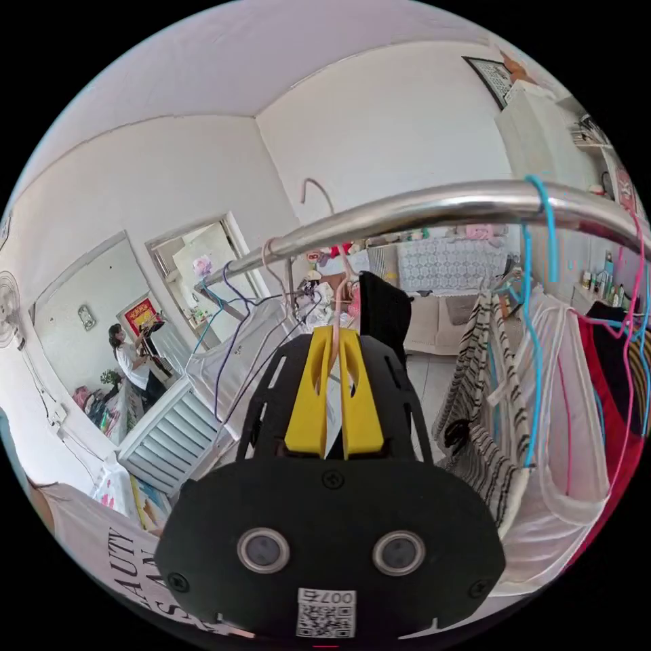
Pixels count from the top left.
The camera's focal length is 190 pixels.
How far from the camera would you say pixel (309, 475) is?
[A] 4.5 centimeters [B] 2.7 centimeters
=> [A] 4.5 centimeters
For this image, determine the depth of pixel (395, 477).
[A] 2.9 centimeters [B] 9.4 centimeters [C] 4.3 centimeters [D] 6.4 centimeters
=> [C] 4.3 centimeters
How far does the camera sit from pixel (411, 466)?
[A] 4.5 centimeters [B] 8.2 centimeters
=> [A] 4.5 centimeters
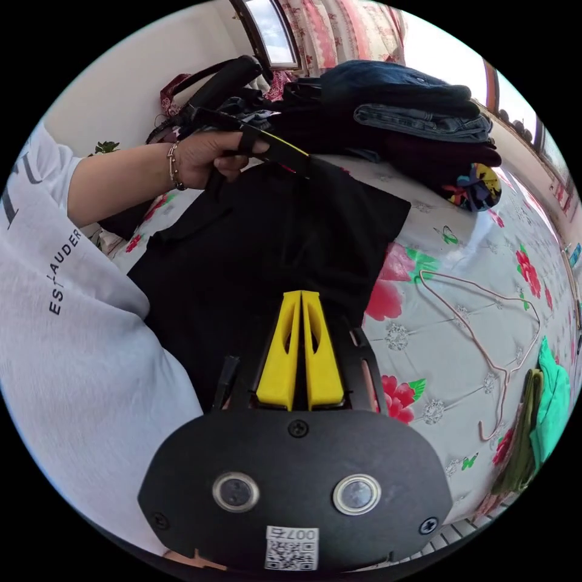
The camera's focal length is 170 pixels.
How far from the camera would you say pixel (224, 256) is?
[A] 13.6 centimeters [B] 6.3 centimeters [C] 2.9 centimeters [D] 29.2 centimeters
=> [D] 29.2 centimeters
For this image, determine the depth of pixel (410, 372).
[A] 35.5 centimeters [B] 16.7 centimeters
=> [B] 16.7 centimeters
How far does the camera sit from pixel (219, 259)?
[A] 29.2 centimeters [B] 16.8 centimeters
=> [A] 29.2 centimeters
